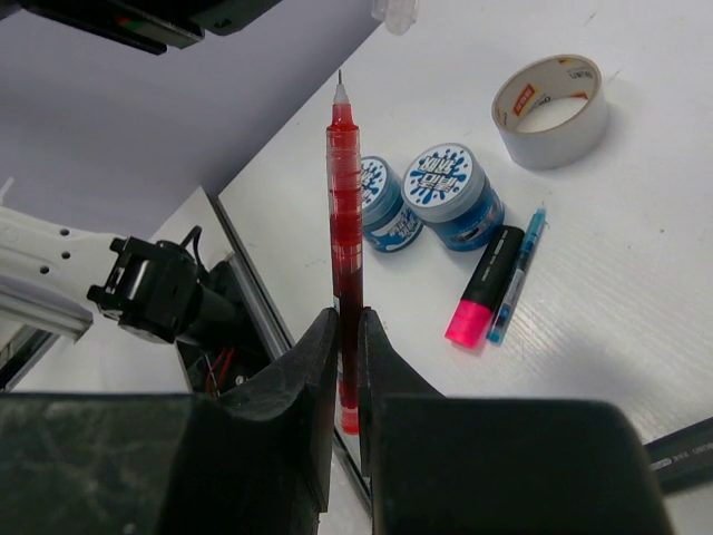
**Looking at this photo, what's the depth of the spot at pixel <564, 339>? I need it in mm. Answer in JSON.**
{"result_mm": 302}

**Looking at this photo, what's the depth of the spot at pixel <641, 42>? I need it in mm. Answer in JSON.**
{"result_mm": 377}

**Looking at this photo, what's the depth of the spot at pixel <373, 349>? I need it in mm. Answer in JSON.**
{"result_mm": 103}

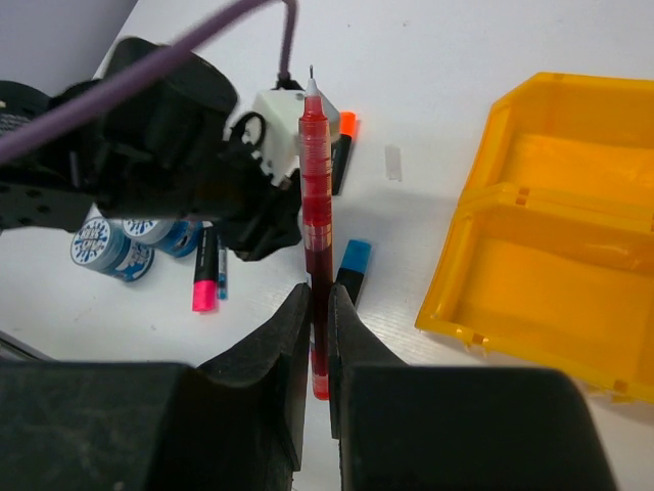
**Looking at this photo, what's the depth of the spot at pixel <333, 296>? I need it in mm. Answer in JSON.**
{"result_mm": 127}

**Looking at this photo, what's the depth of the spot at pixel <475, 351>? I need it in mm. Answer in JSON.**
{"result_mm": 353}

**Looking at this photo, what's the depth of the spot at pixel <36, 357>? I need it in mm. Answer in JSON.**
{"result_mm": 529}

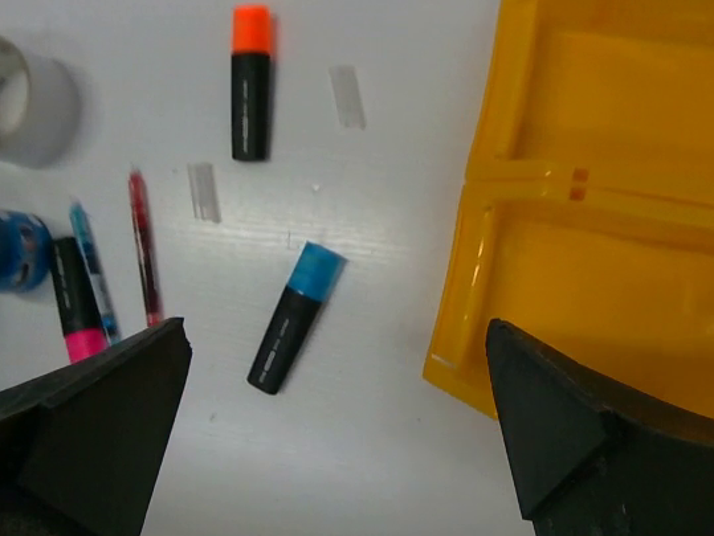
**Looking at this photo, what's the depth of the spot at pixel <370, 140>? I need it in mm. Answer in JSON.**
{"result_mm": 346}

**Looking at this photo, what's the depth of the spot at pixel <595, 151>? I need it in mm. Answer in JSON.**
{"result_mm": 315}

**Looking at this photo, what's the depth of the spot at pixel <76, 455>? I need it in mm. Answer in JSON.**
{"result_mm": 91}

